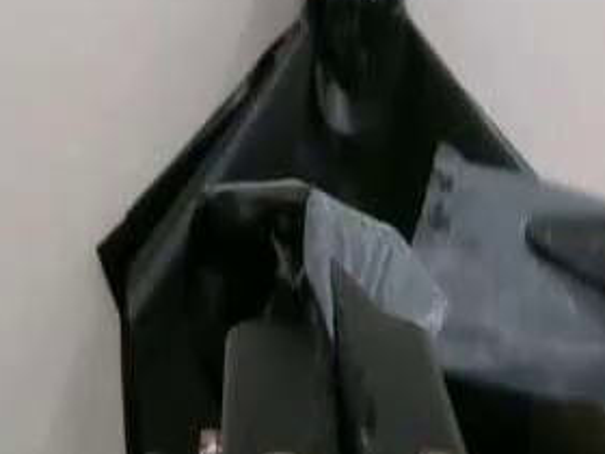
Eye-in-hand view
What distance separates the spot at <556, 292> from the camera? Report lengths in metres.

~0.228 metres

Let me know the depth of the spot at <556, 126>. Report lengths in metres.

~0.554 metres

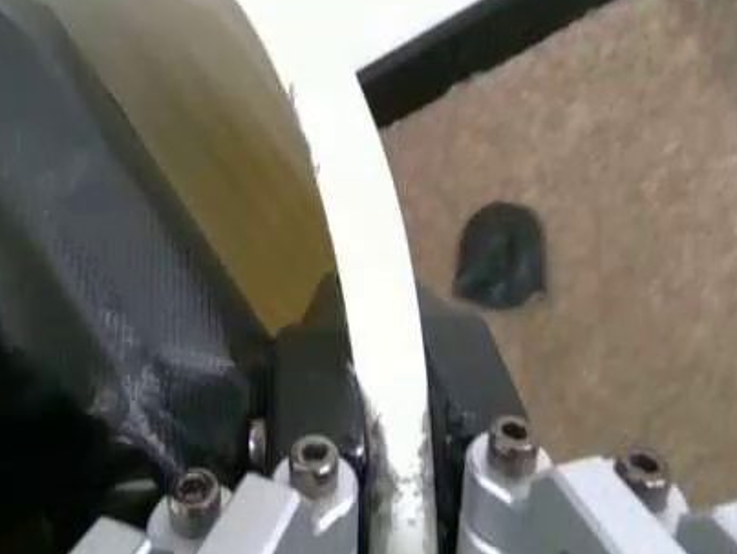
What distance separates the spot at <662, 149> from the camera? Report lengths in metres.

~0.428 metres

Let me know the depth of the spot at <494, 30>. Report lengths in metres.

~0.454 metres

